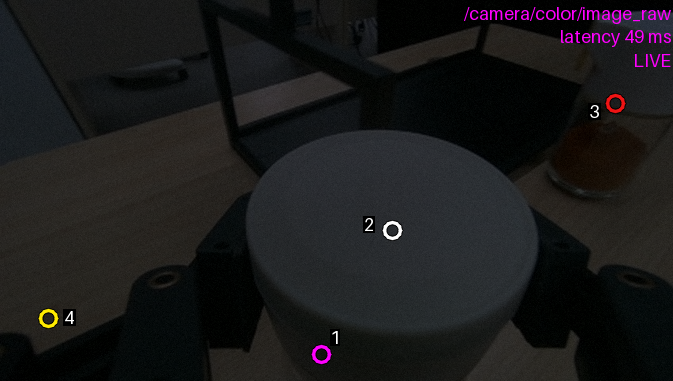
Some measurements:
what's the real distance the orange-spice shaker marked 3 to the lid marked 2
I'd say 289 millimetres.
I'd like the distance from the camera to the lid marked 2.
I'd estimate 67 millimetres.
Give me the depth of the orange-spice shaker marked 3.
That's 260 millimetres.
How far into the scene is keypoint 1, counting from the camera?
Approximately 61 millimetres.
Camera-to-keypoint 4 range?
Around 234 millimetres.
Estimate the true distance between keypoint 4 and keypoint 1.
The distance is about 266 millimetres.
